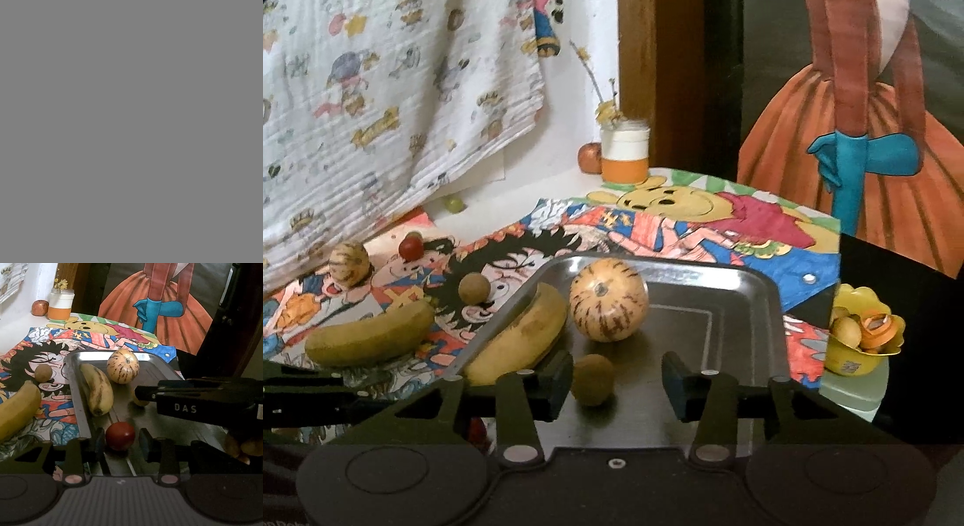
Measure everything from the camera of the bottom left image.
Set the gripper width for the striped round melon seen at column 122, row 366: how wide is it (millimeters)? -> I'd say 48 millimeters.
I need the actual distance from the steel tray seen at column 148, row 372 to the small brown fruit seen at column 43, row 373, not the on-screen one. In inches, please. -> 8 inches or so.
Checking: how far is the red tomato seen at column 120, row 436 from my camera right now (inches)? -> Its depth is about 6 inches.
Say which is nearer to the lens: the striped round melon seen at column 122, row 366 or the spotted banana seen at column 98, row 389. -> It's the spotted banana.
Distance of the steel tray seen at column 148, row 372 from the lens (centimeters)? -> Its depth is about 31 centimeters.
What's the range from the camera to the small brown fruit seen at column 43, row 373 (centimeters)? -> Close to 21 centimeters.
